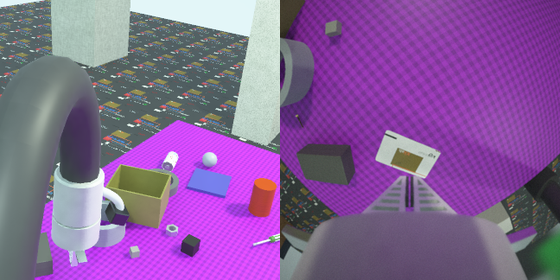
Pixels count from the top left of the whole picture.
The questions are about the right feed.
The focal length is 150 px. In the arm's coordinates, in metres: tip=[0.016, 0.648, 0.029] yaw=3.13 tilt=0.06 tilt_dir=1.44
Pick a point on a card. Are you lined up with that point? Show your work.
Card: at (406, 155)
Spot straight below the gripper: (410, 129)
Error right in the image ~ -0.005 m
Error up in the image ~ -0.039 m
Image right, in the arm's axes = (cos(yaw), sin(yaw)) = (cos(3.13), sin(3.13)) = (-1.000, 0.012)
Image up, in the arm's axes = (-sin(yaw), cos(yaw)) = (-0.012, -1.000)
Move = error right * image right + error up * image up = -0.005 * (-1.000, 0.012) + (-0.039) * (-0.012, -1.000) = (0.005, 0.039) m
New position = tip + move = (0.016, 0.648) + (0.005, 0.039) = (0.021, 0.687) m
Distance to move = sqrt(0.005**2 + 0.039**2) = 0.039 m
Lined up (within 0.02 m)? 0.039 >= 0.02, so no
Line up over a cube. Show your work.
Cube: at (333, 28)
Spot straight below the gripper: (410, 129)
Error right in the image ~ -0.099 m
Error up in the image ~ 0.144 m
Image right, in the arm's axes = (cos(yaw), sin(yaw)) = (cos(3.13), sin(3.13)) = (-1.000, 0.012)
Image up, in the arm's axes = (-sin(yaw), cos(yaw)) = (-0.012, -1.000)
Move = error right * image right + error up * image up = -0.099 * (-1.000, 0.012) + 0.144 * (-0.012, -1.000) = (0.097, -0.145) m
New position = tip + move = (0.016, 0.648) + (0.097, -0.145) = (0.113, 0.503) m
Distance to move = sqrt(0.097**2 + (-0.145)**2) = 0.174 m
Already lined up (within 0.02 m)? 0.174 >= 0.02, so no
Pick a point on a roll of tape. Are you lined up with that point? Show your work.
Roll of tape: at (294, 74)
Spot straight below the gripper: (410, 129)
Error right in the image ~ -0.143 m
Error up in the image ~ 0.088 m
Image right, in the arm's axes = (cos(yaw), sin(yaw)) = (cos(3.13), sin(3.13)) = (-1.000, 0.012)
Image up, in the arm's axes = (-sin(yaw), cos(yaw)) = (-0.012, -1.000)
Move = error right * image right + error up * image up = -0.143 * (-1.000, 0.012) + 0.088 * (-0.012, -1.000) = (0.142, -0.090) m
New position = tip + move = (0.016, 0.648) + (0.142, -0.090) = (0.158, 0.558) m
Distance to move = sqrt(0.142**2 + (-0.090)**2) = 0.168 m
Lined up (within 0.02 m)? 0.168 >= 0.02, so no
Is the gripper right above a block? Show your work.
Block: at (327, 162)
Spot straight below the gripper: (410, 129)
Error right in the image ~ -0.116 m
Error up in the image ~ -0.035 m
Image right, in the arm's axes = (cos(yaw), sin(yaw)) = (cos(3.13), sin(3.13)) = (-1.000, 0.012)
Image up, in the arm's axes = (-sin(yaw), cos(yaw)) = (-0.012, -1.000)
Move = error right * image right + error up * image up = -0.116 * (-1.000, 0.012) + (-0.035) * (-0.012, -1.000) = (0.116, 0.034) m
New position = tip + move = (0.016, 0.648) + (0.116, 0.034) = (0.132, 0.682) m
Distance to move = sqrt(0.116**2 + 0.034**2) = 0.121 m
Lined up (within 0.02 m)? 0.121 >= 0.02, so no
